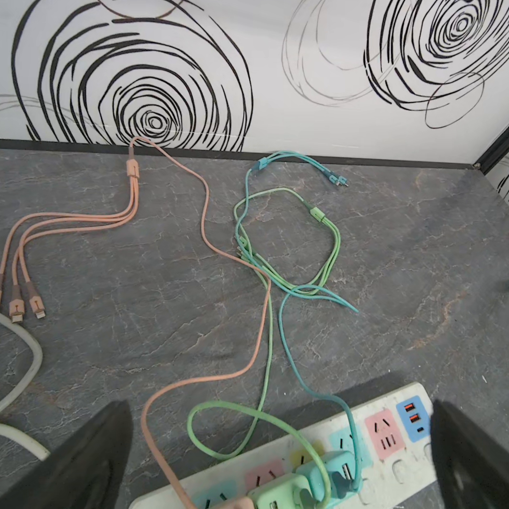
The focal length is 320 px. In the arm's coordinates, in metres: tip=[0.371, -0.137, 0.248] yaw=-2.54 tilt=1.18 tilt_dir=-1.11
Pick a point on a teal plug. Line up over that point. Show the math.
Teal plug: at (339, 459)
Spot straight below the gripper: (193, 481)
Error right in the picture: about 0.105 m
Error up in the picture: about 0.010 m
Picture right, in the arm's axes = (cos(yaw), sin(yaw)) = (cos(-2.54), sin(-2.54)) = (-0.824, -0.566)
Picture up, in the arm's axes = (-sin(yaw), cos(yaw)) = (0.566, -0.824)
Move = error right * picture right + error up * picture up = 0.105 * (-0.824, -0.566) + 0.010 * (0.566, -0.824) = (-0.081, -0.068) m
New position = tip + move = (0.371, -0.137) + (-0.081, -0.068) = (0.290, -0.205) m
Length of the move = sqrt((-0.081)^2 + (-0.068)^2) = 0.106 m
Already lined up (within 0.02 m)? 0.106 >= 0.02, so no
